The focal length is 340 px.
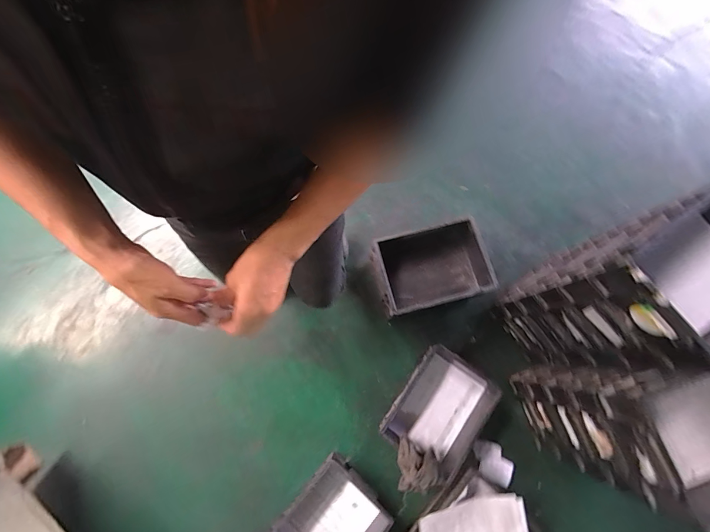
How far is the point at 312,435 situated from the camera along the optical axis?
1.143 metres

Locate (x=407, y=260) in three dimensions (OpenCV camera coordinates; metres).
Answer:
(0.180, -0.019, 1.159)

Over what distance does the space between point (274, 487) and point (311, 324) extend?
0.529 metres

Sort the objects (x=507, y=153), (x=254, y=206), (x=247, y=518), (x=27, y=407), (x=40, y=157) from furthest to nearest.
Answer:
(x=507, y=153)
(x=27, y=407)
(x=247, y=518)
(x=254, y=206)
(x=40, y=157)

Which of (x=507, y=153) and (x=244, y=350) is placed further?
(x=507, y=153)

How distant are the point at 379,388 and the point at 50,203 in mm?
1057

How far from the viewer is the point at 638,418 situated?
2.221 ft

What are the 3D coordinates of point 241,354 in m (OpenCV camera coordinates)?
(-0.404, 0.314, 1.192)

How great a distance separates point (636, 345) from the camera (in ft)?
2.303

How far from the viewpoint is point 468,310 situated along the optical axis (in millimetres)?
1246

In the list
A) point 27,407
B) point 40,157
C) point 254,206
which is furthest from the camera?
point 27,407

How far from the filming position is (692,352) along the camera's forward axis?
1.978ft

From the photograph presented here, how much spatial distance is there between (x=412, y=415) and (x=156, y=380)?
0.913 metres

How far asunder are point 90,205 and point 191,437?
3.521 feet

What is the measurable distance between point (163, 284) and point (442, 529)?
1092 millimetres

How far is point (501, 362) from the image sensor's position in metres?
1.209

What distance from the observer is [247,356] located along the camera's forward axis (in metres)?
1.190

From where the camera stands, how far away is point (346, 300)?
1.243m

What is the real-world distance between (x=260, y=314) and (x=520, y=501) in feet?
3.514

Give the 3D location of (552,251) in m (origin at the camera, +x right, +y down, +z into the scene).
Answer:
(0.746, -0.054, 1.267)

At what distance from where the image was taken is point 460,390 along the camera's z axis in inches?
45.97

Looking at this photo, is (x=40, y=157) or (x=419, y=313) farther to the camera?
(x=419, y=313)
